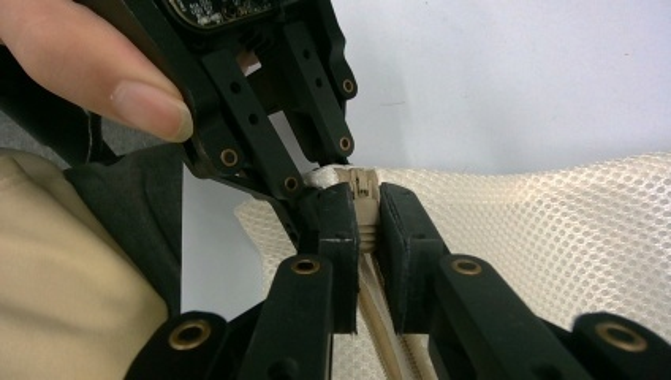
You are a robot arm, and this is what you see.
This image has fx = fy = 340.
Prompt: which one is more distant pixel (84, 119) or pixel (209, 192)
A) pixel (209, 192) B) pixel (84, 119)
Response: B

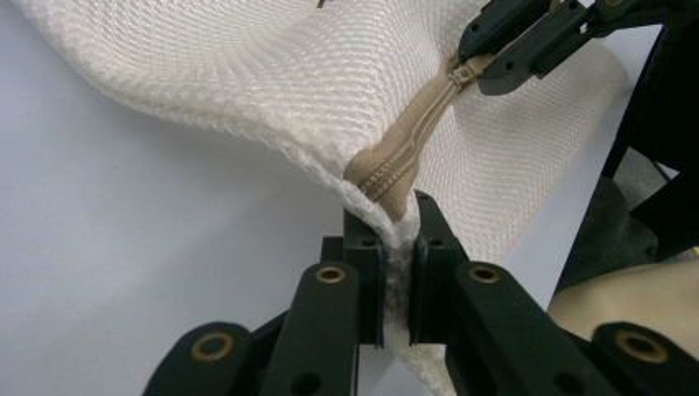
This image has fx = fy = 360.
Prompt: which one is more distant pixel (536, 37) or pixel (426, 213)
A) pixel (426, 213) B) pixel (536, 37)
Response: B

